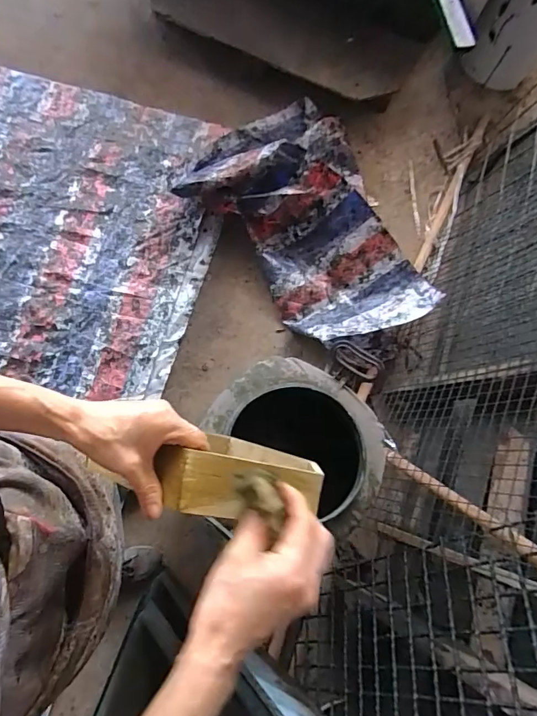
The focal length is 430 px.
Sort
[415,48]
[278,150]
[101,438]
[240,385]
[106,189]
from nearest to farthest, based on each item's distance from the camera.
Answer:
[101,438] < [240,385] < [278,150] < [106,189] < [415,48]

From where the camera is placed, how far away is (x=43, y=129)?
1.368 m

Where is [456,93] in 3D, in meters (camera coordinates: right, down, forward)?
(0.592, -0.857, 1.544)

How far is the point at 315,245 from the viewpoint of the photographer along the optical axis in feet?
4.346

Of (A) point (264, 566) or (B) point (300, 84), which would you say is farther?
(B) point (300, 84)

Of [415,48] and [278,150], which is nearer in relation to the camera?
[278,150]

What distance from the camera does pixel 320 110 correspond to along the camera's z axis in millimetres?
1439

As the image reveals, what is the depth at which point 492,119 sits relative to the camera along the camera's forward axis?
1492 millimetres

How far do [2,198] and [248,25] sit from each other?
95.7 centimetres

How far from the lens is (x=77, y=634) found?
1.366ft

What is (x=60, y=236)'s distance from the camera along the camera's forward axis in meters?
1.280

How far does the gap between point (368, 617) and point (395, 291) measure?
83.2 cm

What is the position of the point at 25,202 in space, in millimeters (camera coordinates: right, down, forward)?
(-783, -491, 1288)

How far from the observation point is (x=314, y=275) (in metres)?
1.321

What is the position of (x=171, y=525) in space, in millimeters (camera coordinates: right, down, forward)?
(-269, 452, 1094)

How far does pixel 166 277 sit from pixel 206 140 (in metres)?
0.499

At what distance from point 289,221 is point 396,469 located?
2.470 ft

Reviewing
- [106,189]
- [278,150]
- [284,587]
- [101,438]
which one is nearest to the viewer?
[284,587]

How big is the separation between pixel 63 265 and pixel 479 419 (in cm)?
117.5

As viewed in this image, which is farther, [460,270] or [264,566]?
[460,270]

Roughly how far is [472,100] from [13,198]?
1522 millimetres

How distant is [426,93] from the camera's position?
154.4cm

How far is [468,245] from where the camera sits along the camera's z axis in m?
1.300
